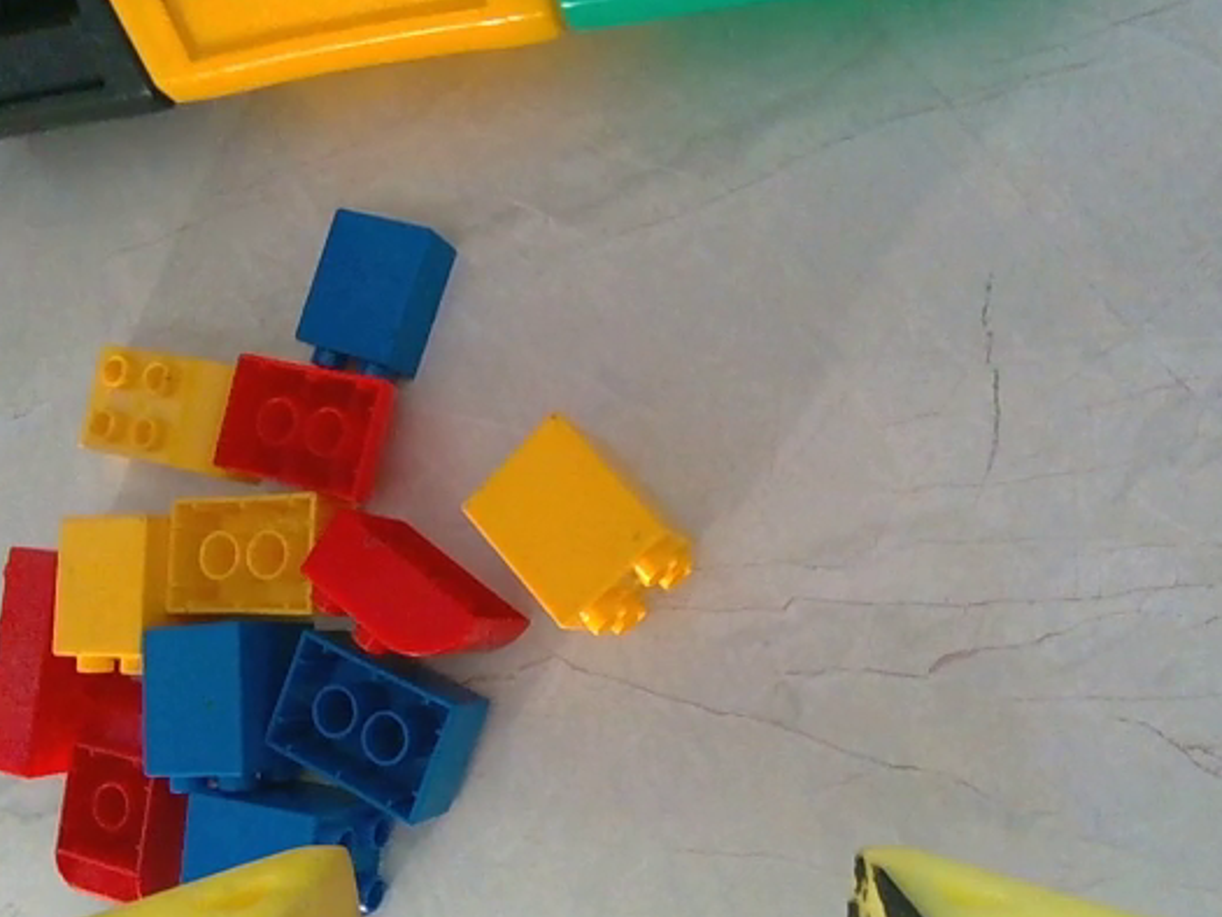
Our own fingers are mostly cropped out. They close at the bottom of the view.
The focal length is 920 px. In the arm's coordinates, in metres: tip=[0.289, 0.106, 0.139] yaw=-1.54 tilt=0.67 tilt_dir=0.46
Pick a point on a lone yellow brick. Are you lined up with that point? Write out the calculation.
Lone yellow brick: pixel (571, 520)
Going straight down, the gripper lands at: (772, 769)
Gap right in the image: about -0.037 m
Gap up in the image: about 0.056 m
Image right, in the arm's axes = (cos(yaw), sin(yaw)) = (cos(-1.54), sin(-1.54)) = (0.031, -1.000)
Image up, in the arm's axes = (-sin(yaw), cos(yaw)) = (1.000, 0.031)
Move = gap right * image right + gap up * image up = -0.037 * (0.031, -1.000) + 0.056 * (1.000, 0.031) = (0.055, 0.039) m
Goal = tip + move = (0.289, 0.106) + (0.055, 0.039) = (0.344, 0.145) m
Distance to move = sqrt(0.055^2 + 0.039^2) = 0.067 m
Lined up (within 0.02 m)? 0.067 >= 0.02, so no
